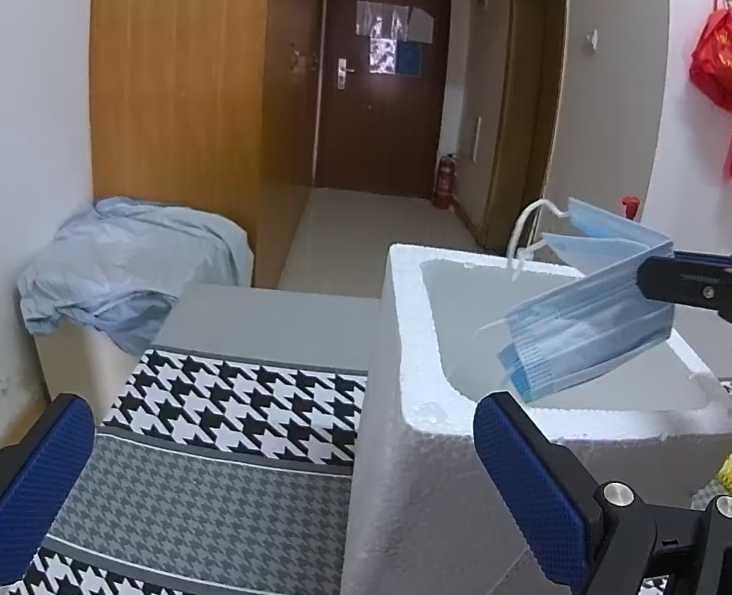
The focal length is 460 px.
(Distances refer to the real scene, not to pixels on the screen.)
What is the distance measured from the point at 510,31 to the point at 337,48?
154.3 cm

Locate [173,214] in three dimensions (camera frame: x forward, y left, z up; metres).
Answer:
(1.316, 0.589, 0.253)

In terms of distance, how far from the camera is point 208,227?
1.302 meters

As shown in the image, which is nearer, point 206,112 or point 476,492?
point 476,492

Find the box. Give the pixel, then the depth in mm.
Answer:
(399, 385), 171 mm

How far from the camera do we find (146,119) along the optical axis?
1.244m

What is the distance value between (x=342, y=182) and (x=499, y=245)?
1.558 meters

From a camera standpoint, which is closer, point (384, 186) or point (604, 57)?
point (604, 57)

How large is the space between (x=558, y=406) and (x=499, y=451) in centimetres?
25.6

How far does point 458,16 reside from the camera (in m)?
3.260

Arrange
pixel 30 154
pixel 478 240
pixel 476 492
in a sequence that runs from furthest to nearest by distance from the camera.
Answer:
pixel 478 240, pixel 30 154, pixel 476 492

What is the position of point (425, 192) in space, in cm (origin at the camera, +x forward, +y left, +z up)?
(394.7, -53.9, 90.4)

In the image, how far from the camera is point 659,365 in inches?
8.84

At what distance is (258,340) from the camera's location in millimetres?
470

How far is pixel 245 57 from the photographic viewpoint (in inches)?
46.49

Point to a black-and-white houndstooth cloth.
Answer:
[235, 400]

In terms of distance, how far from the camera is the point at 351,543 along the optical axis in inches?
8.99

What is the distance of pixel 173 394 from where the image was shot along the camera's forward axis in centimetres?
37.1

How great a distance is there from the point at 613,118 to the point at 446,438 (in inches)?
69.57
